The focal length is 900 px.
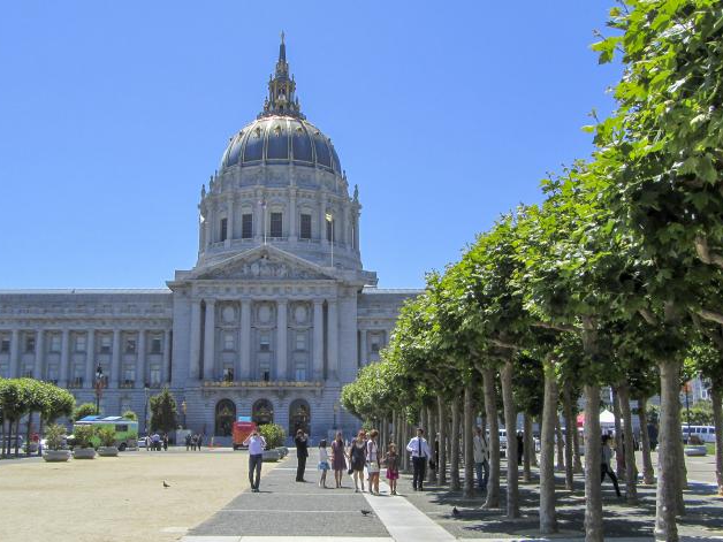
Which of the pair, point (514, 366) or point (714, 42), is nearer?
point (714, 42)

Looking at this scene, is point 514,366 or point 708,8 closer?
point 708,8

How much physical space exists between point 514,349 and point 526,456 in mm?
17763

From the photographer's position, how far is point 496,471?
26132 millimetres

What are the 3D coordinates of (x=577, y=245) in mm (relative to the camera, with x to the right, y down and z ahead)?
(3366, -395, 14192)

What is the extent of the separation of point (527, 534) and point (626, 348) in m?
5.46

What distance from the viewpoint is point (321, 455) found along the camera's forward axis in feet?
120

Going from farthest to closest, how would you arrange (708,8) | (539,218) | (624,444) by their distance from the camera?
(624,444), (539,218), (708,8)

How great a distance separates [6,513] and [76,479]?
1649cm

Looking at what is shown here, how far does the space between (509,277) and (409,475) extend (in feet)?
94.0

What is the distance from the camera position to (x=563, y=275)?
1345 centimetres

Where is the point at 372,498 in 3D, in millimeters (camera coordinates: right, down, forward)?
(356, 7473, 29630)

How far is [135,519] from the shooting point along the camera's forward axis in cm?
2148

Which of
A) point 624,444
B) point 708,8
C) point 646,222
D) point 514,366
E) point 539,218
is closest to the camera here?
point 708,8

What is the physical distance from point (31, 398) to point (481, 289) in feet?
191

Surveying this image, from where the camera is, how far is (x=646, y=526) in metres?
21.1

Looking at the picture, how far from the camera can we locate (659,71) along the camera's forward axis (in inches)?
345

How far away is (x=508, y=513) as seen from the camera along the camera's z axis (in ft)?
75.7

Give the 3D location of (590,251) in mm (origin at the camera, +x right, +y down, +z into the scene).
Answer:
(3261, -279, 12993)

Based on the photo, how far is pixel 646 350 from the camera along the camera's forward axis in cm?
1474

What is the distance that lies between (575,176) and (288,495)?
65.3 ft

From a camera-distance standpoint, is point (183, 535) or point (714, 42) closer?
point (714, 42)

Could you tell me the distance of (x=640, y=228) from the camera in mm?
10317
